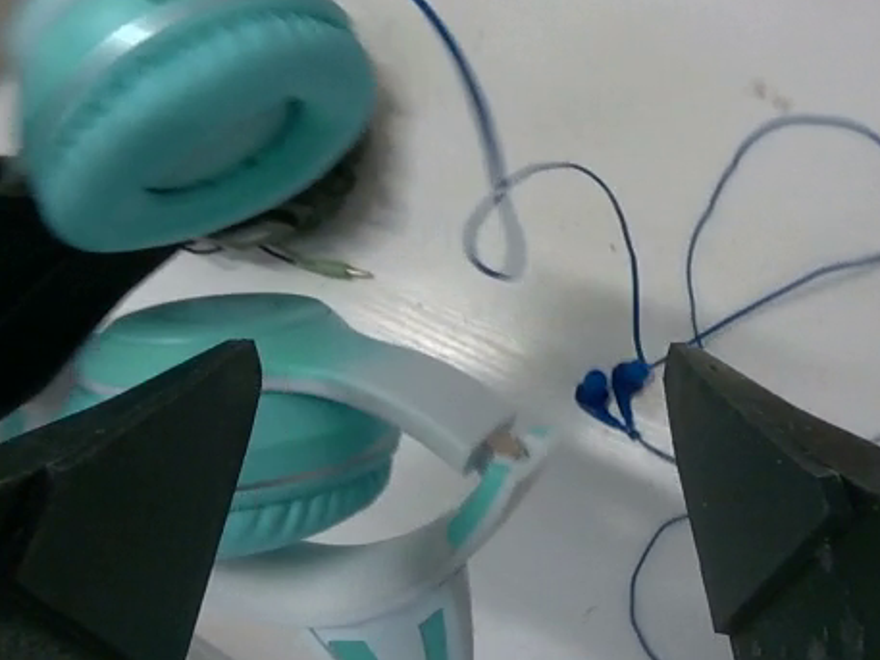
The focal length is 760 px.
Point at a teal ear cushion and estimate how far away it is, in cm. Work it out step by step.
Pixel: (197, 83)
Edges: (22, 141), (338, 9)
Apparent size = sqrt((338 - 22)^2 + (141 - 9)^2) = 342 px
True size: about 7.4 cm
Distance from the camera = focal length * true size / apparent size = 760 * 7.4 / 342 = 16.4 cm
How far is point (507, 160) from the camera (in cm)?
43.4
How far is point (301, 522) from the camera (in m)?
0.177
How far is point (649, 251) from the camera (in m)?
0.394
